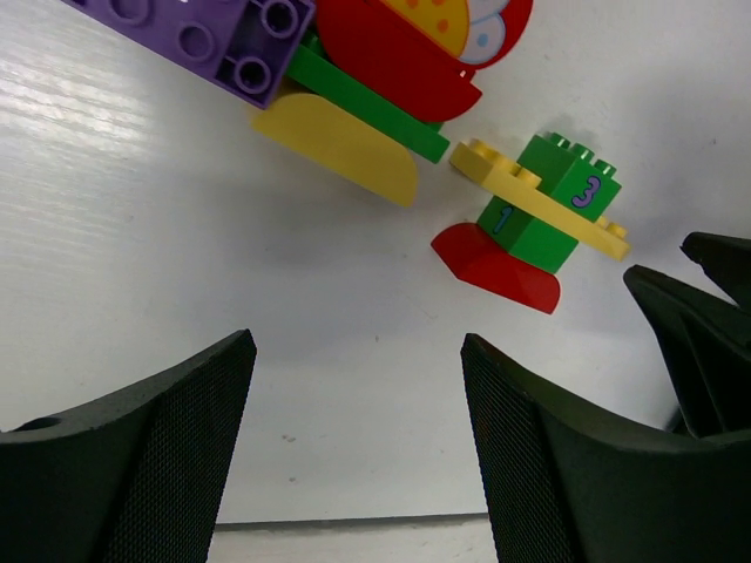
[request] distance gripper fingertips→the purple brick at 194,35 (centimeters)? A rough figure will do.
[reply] 10 cm
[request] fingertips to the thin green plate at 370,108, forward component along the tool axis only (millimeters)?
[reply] 56 mm
